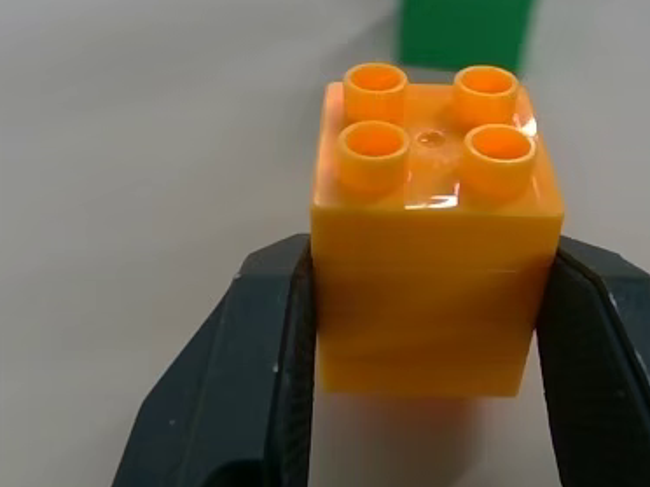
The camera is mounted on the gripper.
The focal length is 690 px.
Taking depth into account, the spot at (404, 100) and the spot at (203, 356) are 5 cm apart.
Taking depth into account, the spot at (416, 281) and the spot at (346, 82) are 3 cm apart.
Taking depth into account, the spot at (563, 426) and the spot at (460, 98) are 5 cm apart.
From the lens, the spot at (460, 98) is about 10 cm away.
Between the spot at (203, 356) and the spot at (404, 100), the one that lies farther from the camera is the spot at (404, 100).
